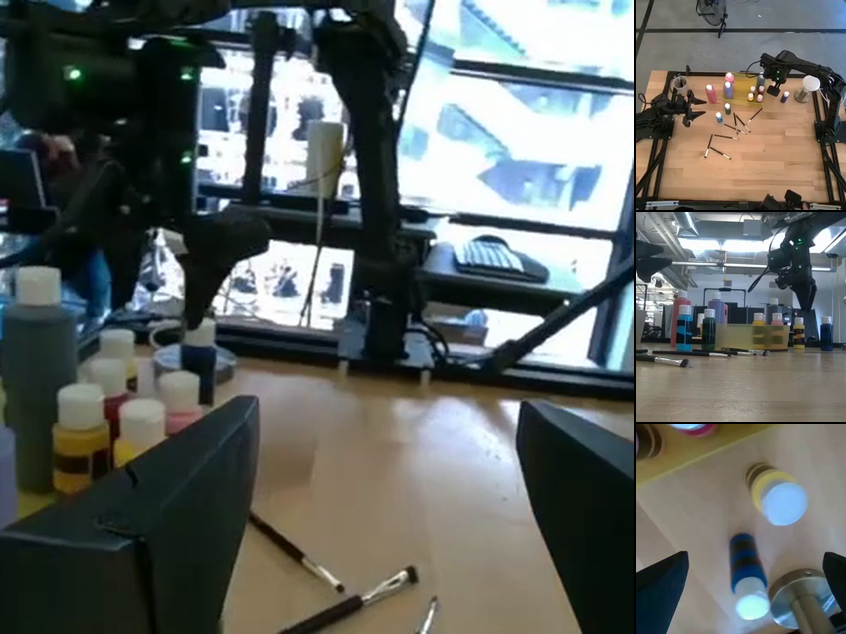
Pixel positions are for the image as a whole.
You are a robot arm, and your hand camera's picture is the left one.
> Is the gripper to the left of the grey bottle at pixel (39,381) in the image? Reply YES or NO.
NO.
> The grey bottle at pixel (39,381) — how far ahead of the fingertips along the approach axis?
0.259 m.
